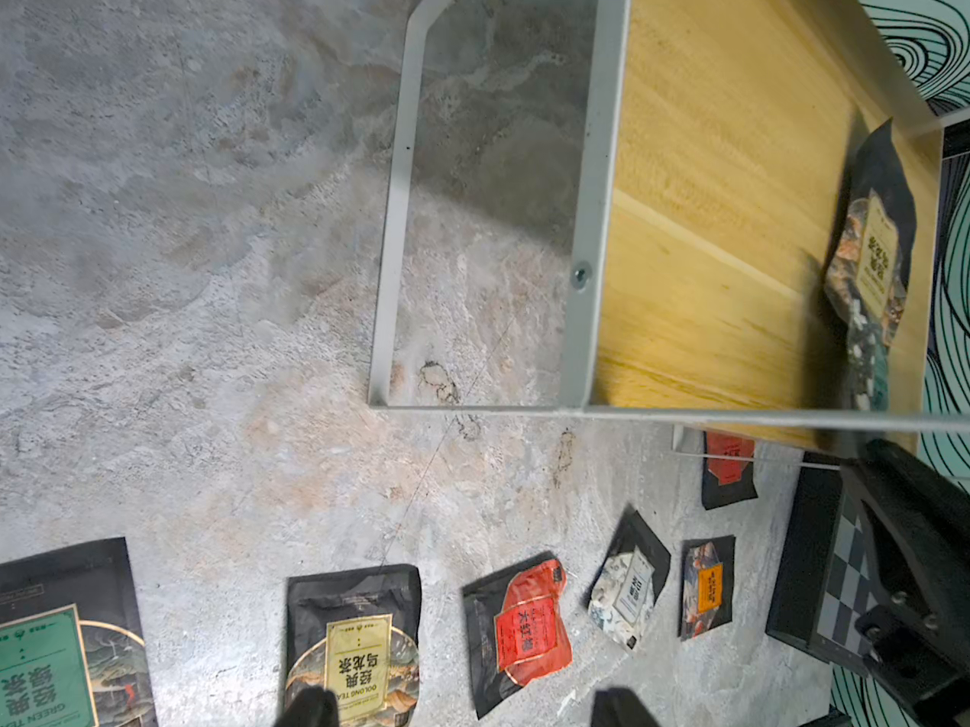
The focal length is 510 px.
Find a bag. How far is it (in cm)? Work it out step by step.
Position in the image: (355, 610)
Edges: (284, 656), (417, 659)
Apparent span = sqrt((417 - 284)^2 + (659 - 656)^2) = 133 px
Physical span: about 7.5 cm
Distance from the camera = focal length * physical span / apparent span = 510 * 7.5 / 133 = 28.8 cm
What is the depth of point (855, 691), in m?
0.690
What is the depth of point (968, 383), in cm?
64.5
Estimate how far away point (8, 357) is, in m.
0.197
